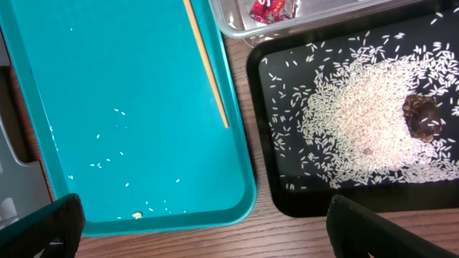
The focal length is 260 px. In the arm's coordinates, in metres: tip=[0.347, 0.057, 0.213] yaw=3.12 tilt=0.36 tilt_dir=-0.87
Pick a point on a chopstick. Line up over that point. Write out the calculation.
Chopstick: pixel (193, 20)
Where the gripper would land: (249, 115)
Gap right in the image ~ -0.068 m
Gap up in the image ~ 0.110 m
Image right, in the arm's axes = (cos(yaw), sin(yaw)) = (cos(3.12), sin(3.12)) = (-1.000, 0.022)
Image up, in the arm's axes = (-sin(yaw), cos(yaw)) = (-0.022, -1.000)
Move = gap right * image right + gap up * image up = -0.068 * (-1.000, 0.022) + 0.110 * (-0.022, -1.000) = (0.066, -0.111) m
New position = tip + move = (0.347, 0.057) + (0.066, -0.111) = (0.413, -0.054) m
Distance to move = sqrt(0.066**2 + (-0.111)**2) = 0.129 m
Already lined up (within 0.02 m)? 0.129 >= 0.02, so no
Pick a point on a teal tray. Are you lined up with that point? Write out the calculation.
Teal tray: pixel (103, 50)
Where the gripper would land: (249, 115)
Gap right in the image ~ -0.194 m
Gap up in the image ~ 0.080 m
Image right, in the arm's axes = (cos(yaw), sin(yaw)) = (cos(3.12), sin(3.12)) = (-1.000, 0.022)
Image up, in the arm's axes = (-sin(yaw), cos(yaw)) = (-0.022, -1.000)
Move = gap right * image right + gap up * image up = -0.194 * (-1.000, 0.022) + 0.080 * (-0.022, -1.000) = (0.192, -0.084) m
New position = tip + move = (0.347, 0.057) + (0.192, -0.084) = (0.539, -0.027) m
Distance to move = sqrt(0.192**2 + (-0.084)**2) = 0.210 m
Lined up (within 0.02 m)? 0.210 >= 0.02, so no
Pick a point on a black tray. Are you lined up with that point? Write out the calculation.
Black tray: pixel (388, 197)
Where the gripper would land: (249, 115)
Gap right in the image ~ 0.149 m
Gap up in the image ~ -0.079 m
Image right, in the arm's axes = (cos(yaw), sin(yaw)) = (cos(3.12), sin(3.12)) = (-1.000, 0.022)
Image up, in the arm's axes = (-sin(yaw), cos(yaw)) = (-0.022, -1.000)
Move = gap right * image right + gap up * image up = 0.149 * (-1.000, 0.022) + (-0.079) * (-0.022, -1.000) = (-0.147, 0.082) m
New position = tip + move = (0.347, 0.057) + (-0.147, 0.082) = (0.200, 0.139) m
Distance to move = sqrt((-0.147)**2 + 0.082**2) = 0.168 m
Lined up (within 0.02 m)? 0.168 >= 0.02, so no
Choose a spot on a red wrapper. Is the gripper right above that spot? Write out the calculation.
Red wrapper: pixel (270, 12)
Where the gripper would land: (249, 115)
Gap right in the image ~ 0.020 m
Gap up in the image ~ 0.111 m
Image right, in the arm's axes = (cos(yaw), sin(yaw)) = (cos(3.12), sin(3.12)) = (-1.000, 0.022)
Image up, in the arm's axes = (-sin(yaw), cos(yaw)) = (-0.022, -1.000)
Move = gap right * image right + gap up * image up = 0.020 * (-1.000, 0.022) + 0.111 * (-0.022, -1.000) = (-0.022, -0.111) m
New position = tip + move = (0.347, 0.057) + (-0.022, -0.111) = (0.325, -0.054) m
Distance to move = sqrt((-0.022)**2 + (-0.111)**2) = 0.113 m
Lined up (within 0.02 m)? 0.113 >= 0.02, so no
